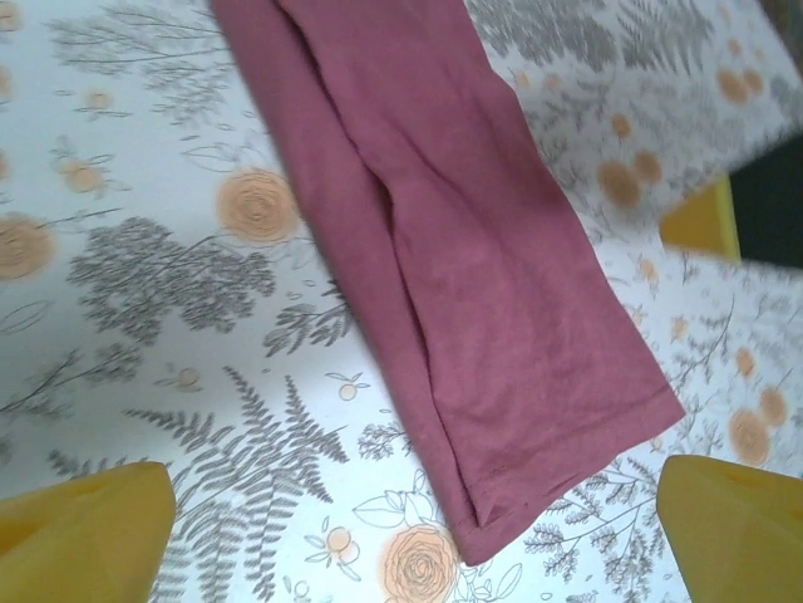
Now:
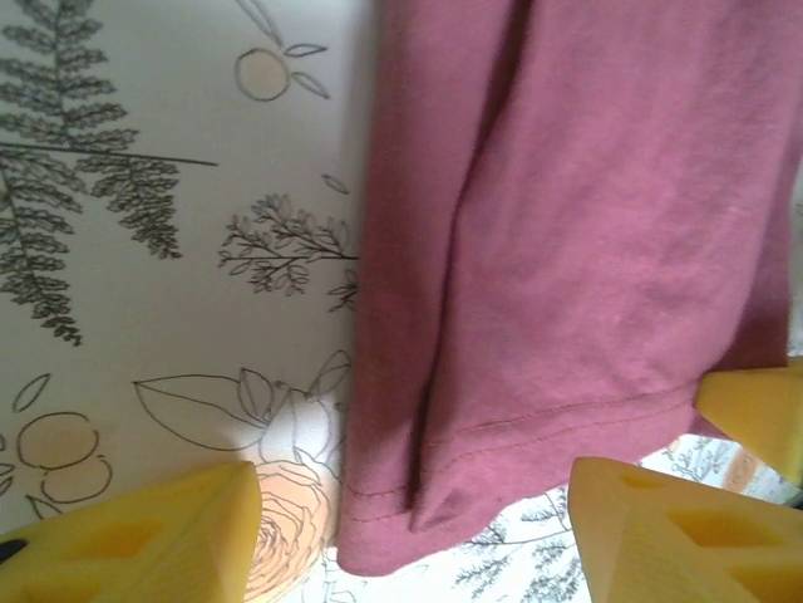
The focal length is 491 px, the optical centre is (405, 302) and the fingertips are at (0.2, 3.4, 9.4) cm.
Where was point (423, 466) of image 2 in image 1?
[472, 500]
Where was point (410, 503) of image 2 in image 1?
[477, 519]
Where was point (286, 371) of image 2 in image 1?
[401, 485]
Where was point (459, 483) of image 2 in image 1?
[495, 502]
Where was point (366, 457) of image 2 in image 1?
[449, 507]
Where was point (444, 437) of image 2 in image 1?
[474, 485]
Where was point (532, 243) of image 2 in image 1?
[472, 388]
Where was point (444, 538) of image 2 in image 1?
[509, 534]
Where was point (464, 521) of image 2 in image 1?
[513, 522]
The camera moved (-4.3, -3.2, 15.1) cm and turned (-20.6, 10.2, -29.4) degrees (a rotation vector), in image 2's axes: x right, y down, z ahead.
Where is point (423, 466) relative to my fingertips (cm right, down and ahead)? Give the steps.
In image 1: (472, 500)
Lens distortion: small
Without the rotation = (472, 500) rotated by (20.6, -10.2, 29.4) degrees = (330, 306)
Parallax in y = 306 - 466 = -160 px
Pixels from centre = 306 - 302 = 4 px
Depth = (focal length · move down - pixels from centre · move ahead) / parallax = (491 · (-3.2) - 4 · 15.1) / (-160) = (-1571.2 - 60.4) / (-160) = -1631.6 / (-160) = 10.2 cm
Right of the camera = (x - centre x) · depth / focal length = (423 - 405) · 10.2 / 491 = 0.4 cm
Down from the camera = (y - centre y) · depth / focal length = (466 - 302) · 10.2 / 491 = 3.4 cm
From the fingertips = (right, down, depth) - fingertips = (0.4, 3.4, 10.2) - (0.2, 3.4, 9.4) = (0.2, 0.0, 0.8) cm
If I closed now, would that point be between the fingertips? maybe
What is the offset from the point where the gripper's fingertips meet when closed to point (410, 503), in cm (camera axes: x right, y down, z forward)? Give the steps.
In image 1: (477, 519)
Lens distortion: small
Without the rotation = (477, 519) rotated by (20.6, -10.2, 29.4) degrees = (326, 322)
Parallax in y = 322 - 503 = -181 px
Pixels from centre = 322 - 302 = 20 px
Depth = (focal length · move down - pixels from centre · move ahead) / parallax = (491 · (-3.2) - 20 · 15.1) / (-181) = (-1571.2 - 302) / (-181) = -1873.2 / (-181) = 10.3 cm
Right of the camera = (x - centre x) · depth / focal length = (410 - 405) · 10.3 / 491 = 0.1 cm
Down from the camera = (y - centre y) · depth / focal length = (503 - 302) · 10.3 / 491 = 4.2 cm
From the fingertips = (right, down, depth) - fingertips = (0.1, 4.2, 10.3) - (0.2, 3.4, 9.4) = (-0.1, 0.8, 0.9) cm
If I closed now, would that point be between the fingertips? maybe
